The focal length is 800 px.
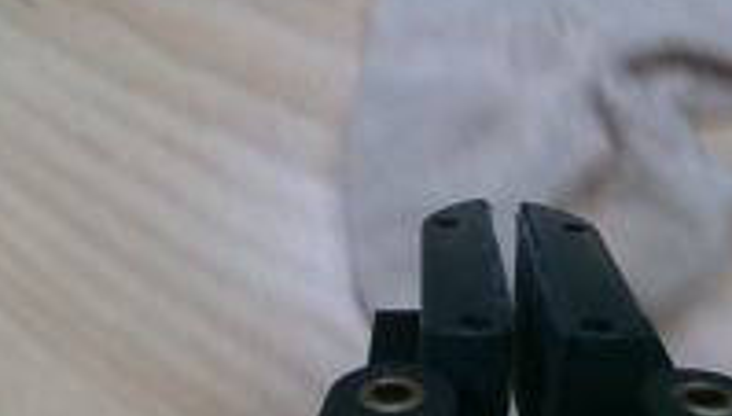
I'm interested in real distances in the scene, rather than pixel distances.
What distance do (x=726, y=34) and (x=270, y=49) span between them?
0.318ft

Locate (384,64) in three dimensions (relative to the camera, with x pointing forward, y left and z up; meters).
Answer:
(0.169, -0.004, 0.030)

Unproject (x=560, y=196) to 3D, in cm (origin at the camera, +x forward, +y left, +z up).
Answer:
(14.0, -3.5, 0.2)

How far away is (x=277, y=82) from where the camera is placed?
0.559 feet

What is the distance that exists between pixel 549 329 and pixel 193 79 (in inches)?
4.67

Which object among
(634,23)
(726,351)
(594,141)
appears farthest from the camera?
(634,23)

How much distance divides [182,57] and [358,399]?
0.411 ft

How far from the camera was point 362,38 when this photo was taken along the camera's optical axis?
175 millimetres

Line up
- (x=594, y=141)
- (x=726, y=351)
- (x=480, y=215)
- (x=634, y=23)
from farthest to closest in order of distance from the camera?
(x=634, y=23) → (x=594, y=141) → (x=726, y=351) → (x=480, y=215)

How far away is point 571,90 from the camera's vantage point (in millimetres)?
159

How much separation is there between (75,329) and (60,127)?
0.05 m

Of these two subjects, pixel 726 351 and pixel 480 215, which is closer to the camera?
pixel 480 215

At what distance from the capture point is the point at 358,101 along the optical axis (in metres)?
0.17

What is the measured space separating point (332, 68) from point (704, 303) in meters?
0.09

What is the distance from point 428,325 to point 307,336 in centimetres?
6.5

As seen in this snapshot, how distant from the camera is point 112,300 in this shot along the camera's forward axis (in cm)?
14.6

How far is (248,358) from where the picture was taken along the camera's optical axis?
136 mm

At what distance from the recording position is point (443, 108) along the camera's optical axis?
0.16 metres

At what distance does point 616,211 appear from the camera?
143 millimetres

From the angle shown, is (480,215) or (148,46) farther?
(148,46)

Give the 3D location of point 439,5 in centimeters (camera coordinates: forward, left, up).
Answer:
(17.7, -1.7, 4.4)

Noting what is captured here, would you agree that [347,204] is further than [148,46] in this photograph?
No

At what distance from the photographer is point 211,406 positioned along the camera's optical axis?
132 mm
